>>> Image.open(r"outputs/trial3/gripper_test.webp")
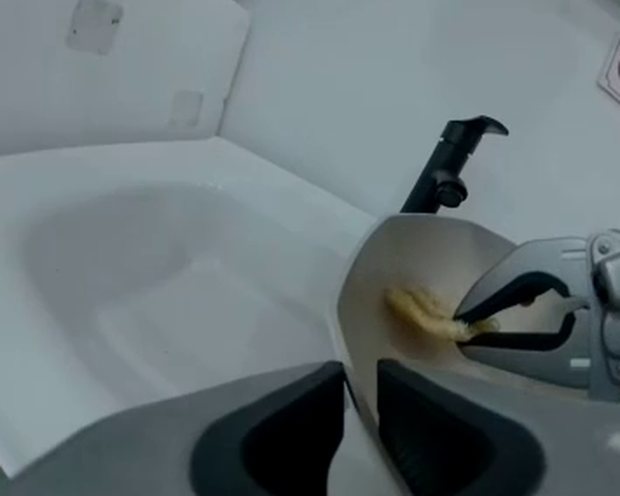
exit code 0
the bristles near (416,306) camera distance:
20.4 cm
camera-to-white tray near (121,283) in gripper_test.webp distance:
25.6 cm
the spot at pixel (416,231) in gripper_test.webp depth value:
21.3 cm
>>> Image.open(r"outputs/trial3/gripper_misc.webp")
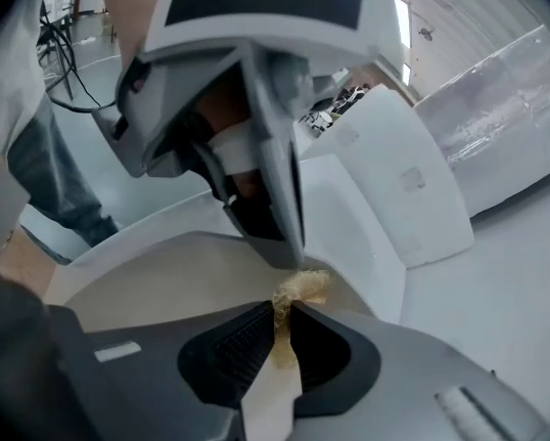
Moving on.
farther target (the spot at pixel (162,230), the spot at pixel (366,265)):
The spot at pixel (366,265)
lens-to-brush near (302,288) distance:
11.1 cm
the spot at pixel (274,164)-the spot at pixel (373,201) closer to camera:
The spot at pixel (274,164)
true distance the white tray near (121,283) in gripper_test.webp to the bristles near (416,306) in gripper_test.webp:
28.9 cm
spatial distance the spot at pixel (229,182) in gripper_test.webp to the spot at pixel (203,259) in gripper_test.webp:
10.1 cm
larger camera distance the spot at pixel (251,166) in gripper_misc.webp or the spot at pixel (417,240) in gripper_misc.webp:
The spot at pixel (417,240) in gripper_misc.webp
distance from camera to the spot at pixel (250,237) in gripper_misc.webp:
10.6 cm
